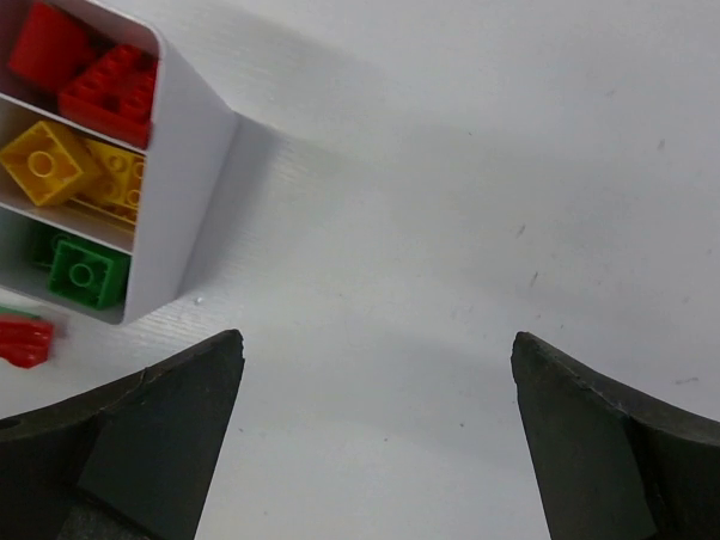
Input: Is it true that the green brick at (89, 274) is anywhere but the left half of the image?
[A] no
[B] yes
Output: A
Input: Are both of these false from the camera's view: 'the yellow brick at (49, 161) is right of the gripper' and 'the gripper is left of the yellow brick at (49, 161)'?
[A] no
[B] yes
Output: B
